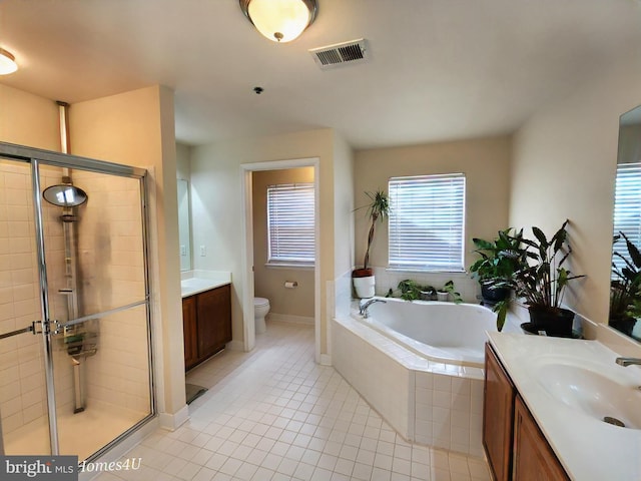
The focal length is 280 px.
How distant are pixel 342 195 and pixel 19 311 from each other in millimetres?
2718

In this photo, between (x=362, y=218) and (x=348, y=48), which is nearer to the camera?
(x=348, y=48)

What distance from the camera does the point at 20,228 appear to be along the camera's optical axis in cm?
187

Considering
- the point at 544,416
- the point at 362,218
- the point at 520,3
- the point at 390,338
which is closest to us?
the point at 544,416

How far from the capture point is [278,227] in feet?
13.7

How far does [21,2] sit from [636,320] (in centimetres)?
308

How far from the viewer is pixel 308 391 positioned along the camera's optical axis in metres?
2.47

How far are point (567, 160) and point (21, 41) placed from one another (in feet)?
10.9

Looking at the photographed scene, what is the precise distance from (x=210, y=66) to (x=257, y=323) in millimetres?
2998

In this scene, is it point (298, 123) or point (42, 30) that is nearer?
point (42, 30)

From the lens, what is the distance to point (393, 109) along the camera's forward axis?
229 centimetres

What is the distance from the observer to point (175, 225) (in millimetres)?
2059

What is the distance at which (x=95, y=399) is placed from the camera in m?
2.13

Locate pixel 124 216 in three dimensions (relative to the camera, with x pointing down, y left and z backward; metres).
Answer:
(-0.17, 1.43, -2.04)

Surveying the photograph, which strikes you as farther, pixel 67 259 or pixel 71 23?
pixel 67 259

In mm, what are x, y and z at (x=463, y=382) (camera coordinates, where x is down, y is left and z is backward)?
(898, -904, -1765)

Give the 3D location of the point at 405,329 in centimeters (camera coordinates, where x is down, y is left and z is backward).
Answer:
(100, -96, -314)

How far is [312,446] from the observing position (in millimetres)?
1852

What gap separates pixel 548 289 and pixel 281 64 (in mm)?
2180

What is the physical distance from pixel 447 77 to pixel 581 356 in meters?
1.72

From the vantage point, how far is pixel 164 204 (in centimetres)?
196

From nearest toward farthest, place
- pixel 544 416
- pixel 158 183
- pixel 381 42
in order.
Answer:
1. pixel 544 416
2. pixel 381 42
3. pixel 158 183

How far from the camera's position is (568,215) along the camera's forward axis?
192cm
